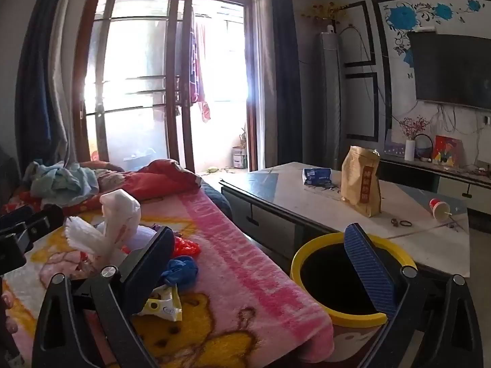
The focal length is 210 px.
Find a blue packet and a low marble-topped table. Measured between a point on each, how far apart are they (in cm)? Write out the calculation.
Blue packet: pixel (316, 175), depth ≈ 111.5 cm
Low marble-topped table: pixel (291, 201), depth ≈ 91.8 cm
Gap in the image plane ≈ 20.6 cm
Depth gap = 111.5 - 91.8 = 19.7 cm
Straight-line distance = √(gap in the image plane² + depth gap²) = √(20.6² + 19.7²) = 28.5 cm
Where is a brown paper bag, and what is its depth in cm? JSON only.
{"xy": [362, 184], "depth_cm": 70.9}
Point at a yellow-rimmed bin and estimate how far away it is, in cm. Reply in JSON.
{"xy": [358, 320], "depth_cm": 22.7}
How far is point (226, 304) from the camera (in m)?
0.23
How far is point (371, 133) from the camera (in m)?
2.13
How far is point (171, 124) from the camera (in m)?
1.67
